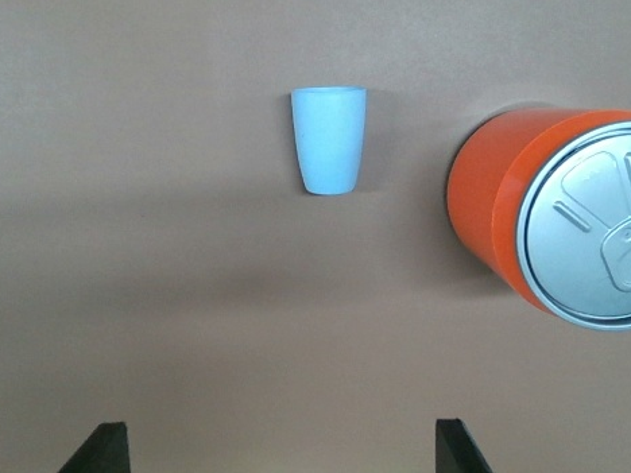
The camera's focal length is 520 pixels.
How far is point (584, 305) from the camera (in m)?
0.407
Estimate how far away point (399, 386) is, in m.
0.651
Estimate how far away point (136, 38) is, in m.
0.556
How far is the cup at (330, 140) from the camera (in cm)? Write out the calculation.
Actual span ~ 6.7 cm
Endpoints: (295, 140), (363, 140)
Apparent span = 363 - 295 = 68 px
Depth = focal length * actual span / apparent span = 520 * 6.7 / 68 = 51.2 cm
